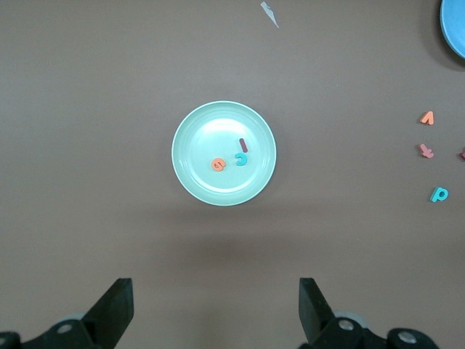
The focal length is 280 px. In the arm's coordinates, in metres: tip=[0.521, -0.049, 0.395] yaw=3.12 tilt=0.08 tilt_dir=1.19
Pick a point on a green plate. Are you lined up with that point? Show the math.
Green plate: pixel (195, 178)
Where the gripper would land: (234, 177)
Error right in the picture ≈ -0.075 m
Error up in the picture ≈ 0.001 m
Picture right, in the arm's axes = (cos(yaw), sin(yaw)) = (cos(3.12), sin(3.12)) = (-1.000, 0.022)
Picture up, in the arm's axes = (-sin(yaw), cos(yaw)) = (-0.022, -1.000)
Move = error right × picture right + error up × picture up = -0.075 × (-1.000, 0.022) + 0.001 × (-0.022, -1.000) = (0.075, -0.003) m
Target = tip + move = (0.521, -0.049) + (0.075, -0.003) = (0.596, -0.052) m
Distance to move = √(0.075² + (-0.003)²) = 0.075 m
Lined up (within 0.02 m)? 0.075 ≥ 0.02, so no
